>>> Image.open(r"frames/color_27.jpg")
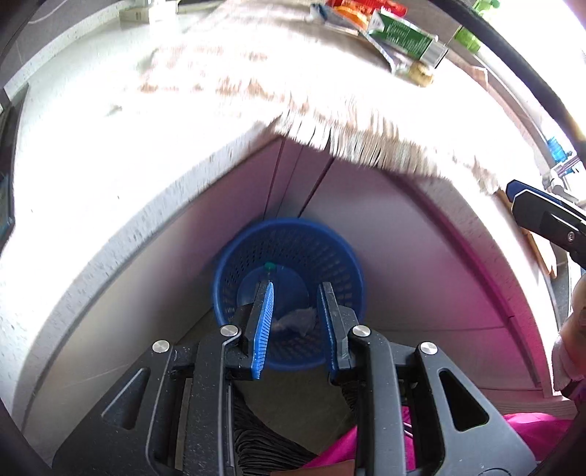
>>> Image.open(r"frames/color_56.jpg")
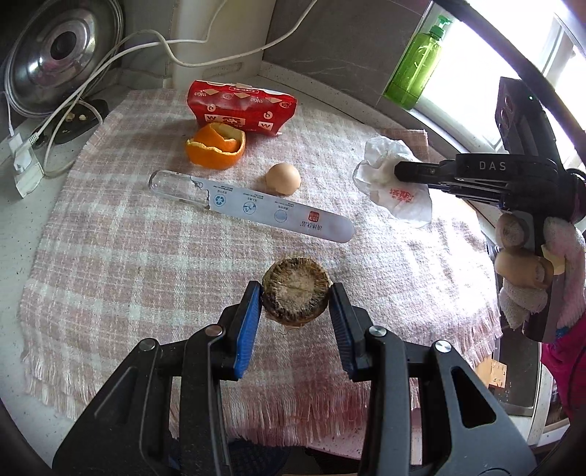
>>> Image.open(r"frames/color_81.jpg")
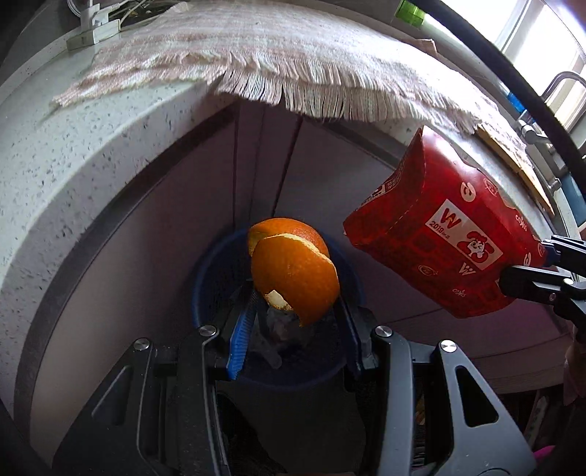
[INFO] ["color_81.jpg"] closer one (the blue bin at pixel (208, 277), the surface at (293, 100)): the surface at (293, 100)
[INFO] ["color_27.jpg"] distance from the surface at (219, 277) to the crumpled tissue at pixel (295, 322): 26.8 cm
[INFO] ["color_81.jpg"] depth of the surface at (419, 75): 16.1 cm
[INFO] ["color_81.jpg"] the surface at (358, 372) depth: 6.2 cm
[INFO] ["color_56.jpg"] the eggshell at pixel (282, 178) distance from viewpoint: 24.4 cm
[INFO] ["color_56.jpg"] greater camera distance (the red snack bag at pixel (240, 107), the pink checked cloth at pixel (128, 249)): the red snack bag
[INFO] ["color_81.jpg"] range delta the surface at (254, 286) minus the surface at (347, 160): -12.6 cm
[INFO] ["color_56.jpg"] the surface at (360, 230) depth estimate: 24.8 cm
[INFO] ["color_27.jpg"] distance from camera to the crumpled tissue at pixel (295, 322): 51.2 cm
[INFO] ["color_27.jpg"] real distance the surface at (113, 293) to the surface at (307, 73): 25.1 cm
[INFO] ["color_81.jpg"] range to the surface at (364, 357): 6.6 cm
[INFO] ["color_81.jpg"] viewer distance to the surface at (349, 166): 24.2 cm
